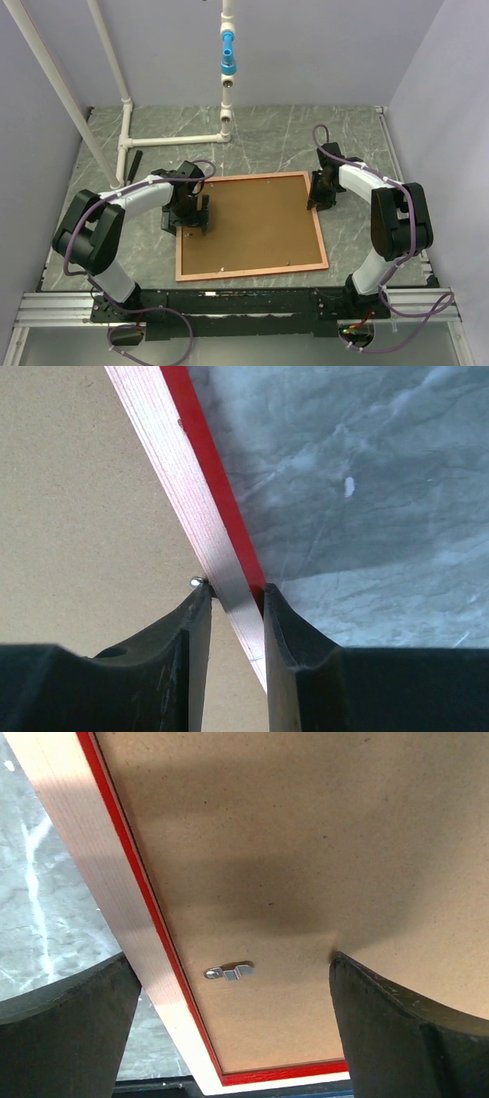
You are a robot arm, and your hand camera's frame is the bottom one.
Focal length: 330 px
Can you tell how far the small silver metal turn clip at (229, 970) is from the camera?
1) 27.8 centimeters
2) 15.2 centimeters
2

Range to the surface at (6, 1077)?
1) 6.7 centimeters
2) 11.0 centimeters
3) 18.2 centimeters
1

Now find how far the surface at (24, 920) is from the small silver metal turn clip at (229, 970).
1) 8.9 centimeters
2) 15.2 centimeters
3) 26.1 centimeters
1

